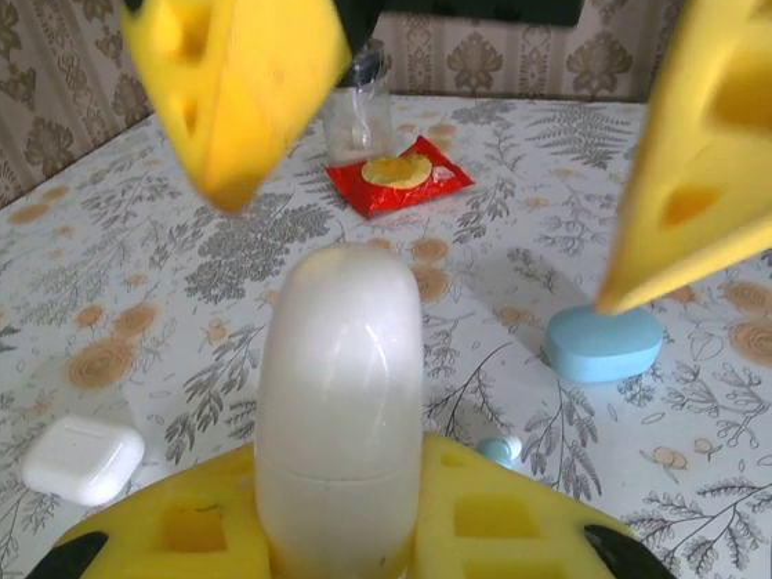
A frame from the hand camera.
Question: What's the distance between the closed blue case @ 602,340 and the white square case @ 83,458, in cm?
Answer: They're about 27.3 centimeters apart.

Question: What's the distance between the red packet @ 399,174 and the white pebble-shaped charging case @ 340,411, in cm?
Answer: They're about 41.7 centimeters apart.

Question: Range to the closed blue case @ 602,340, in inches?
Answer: Depth: 11.1 inches.

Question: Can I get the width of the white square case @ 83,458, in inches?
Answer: Somewhere near 1.6 inches.

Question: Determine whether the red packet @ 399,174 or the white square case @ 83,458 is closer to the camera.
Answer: The white square case is nearer the lens.

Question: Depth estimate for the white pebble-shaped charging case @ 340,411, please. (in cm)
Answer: Estimated at 5.6 centimeters.

